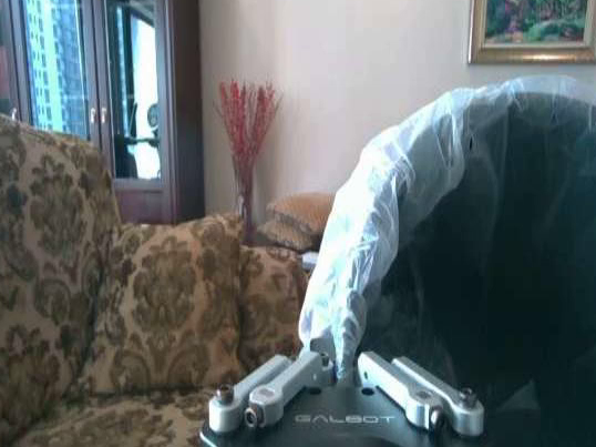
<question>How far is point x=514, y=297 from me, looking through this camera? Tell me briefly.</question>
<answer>The distance between the lens and point x=514, y=297 is 10.1 inches.</answer>
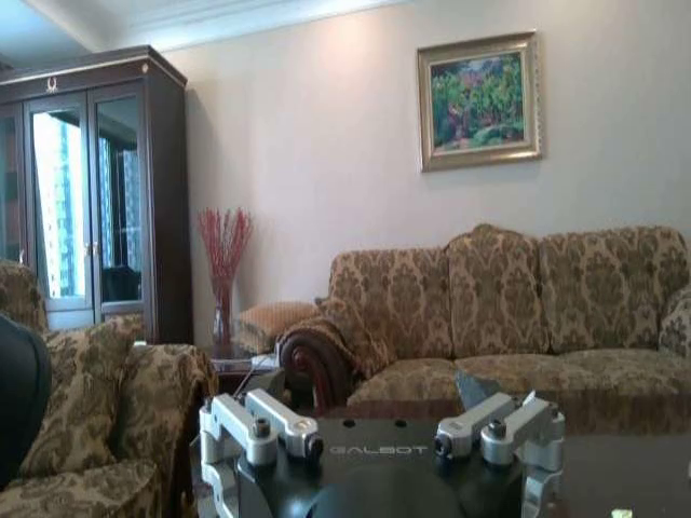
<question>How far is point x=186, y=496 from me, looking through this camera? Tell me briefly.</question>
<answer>The distance between the lens and point x=186, y=496 is 45.9 inches.</answer>
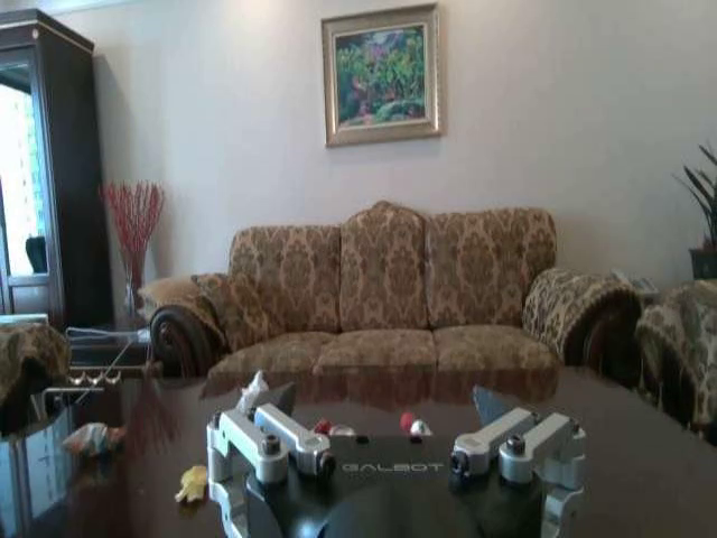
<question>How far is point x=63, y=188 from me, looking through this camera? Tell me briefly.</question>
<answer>The distance between the lens and point x=63, y=188 is 96.7 inches.</answer>
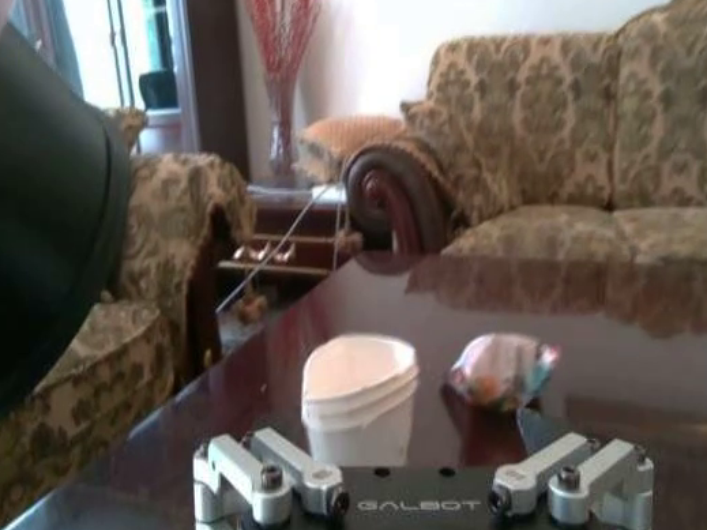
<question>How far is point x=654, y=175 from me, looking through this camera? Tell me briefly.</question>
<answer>The distance between the lens and point x=654, y=175 is 59.7 inches.</answer>
